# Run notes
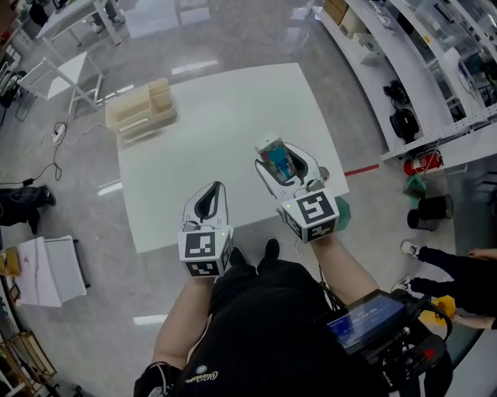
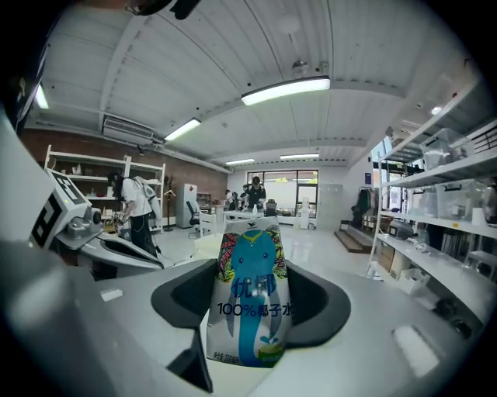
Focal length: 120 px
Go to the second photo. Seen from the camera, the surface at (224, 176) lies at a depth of 5.62 m.
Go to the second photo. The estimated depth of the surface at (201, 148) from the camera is 3.74 m.
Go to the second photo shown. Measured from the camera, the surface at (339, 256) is 1.93 m away.
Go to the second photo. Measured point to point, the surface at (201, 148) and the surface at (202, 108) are 2.05 m apart.
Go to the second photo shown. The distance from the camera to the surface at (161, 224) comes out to 2.84 m.
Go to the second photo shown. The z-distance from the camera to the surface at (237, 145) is 3.56 m.
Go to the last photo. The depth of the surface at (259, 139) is 3.11 m.
